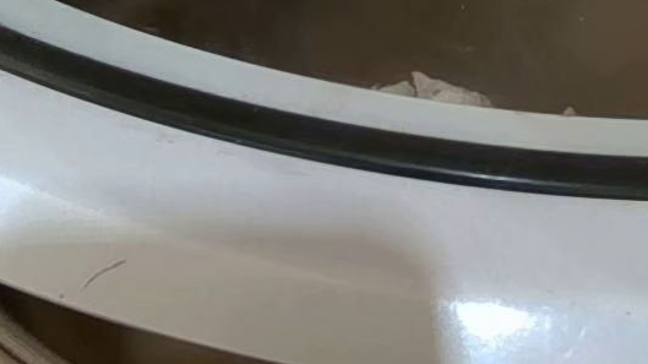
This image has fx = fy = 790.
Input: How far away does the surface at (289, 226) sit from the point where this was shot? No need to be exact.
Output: About 8 cm.
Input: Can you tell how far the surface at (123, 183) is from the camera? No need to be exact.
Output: About 8 cm.
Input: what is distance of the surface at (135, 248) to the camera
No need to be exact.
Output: About 8 cm.
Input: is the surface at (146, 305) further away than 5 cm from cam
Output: Yes.
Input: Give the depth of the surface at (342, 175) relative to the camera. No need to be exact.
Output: About 8 cm.
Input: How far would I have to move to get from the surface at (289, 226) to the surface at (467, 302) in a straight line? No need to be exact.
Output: About 2 cm.
